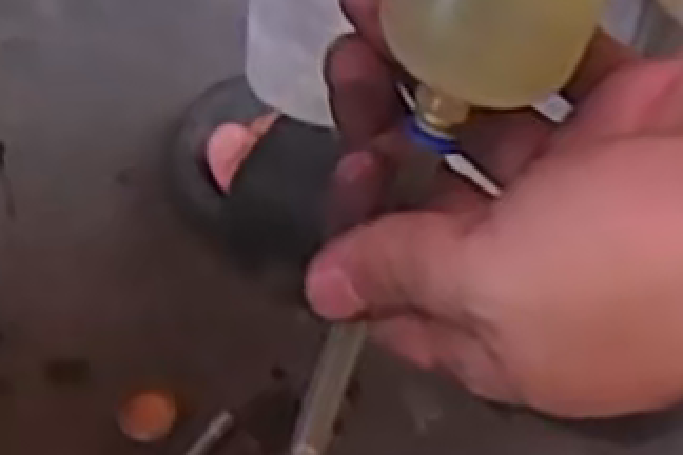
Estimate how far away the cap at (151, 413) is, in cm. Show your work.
Edge pixels: (118, 416), (178, 416)
True span ≈ 2.8 cm
Apparent span = 178 - 118 = 60 px
Focal length ≈ 1420 px
Depth = focal length * true span / apparent span = 1420 * 2.8 / 60 = 66.3 cm
